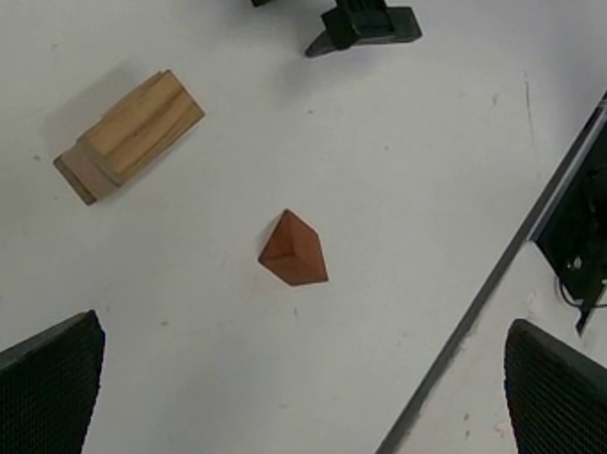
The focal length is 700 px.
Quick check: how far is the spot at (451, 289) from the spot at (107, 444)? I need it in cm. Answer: Somewhere around 27.6 cm.
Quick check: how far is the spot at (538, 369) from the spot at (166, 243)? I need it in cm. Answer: Somewhere around 30.8 cm.
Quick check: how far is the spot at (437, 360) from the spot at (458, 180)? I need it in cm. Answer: Somewhere around 14.2 cm.
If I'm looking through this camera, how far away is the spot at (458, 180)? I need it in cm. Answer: Depth: 54.7 cm.
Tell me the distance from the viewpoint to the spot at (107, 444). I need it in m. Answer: It's about 0.368 m away.
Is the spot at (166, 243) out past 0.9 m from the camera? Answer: No
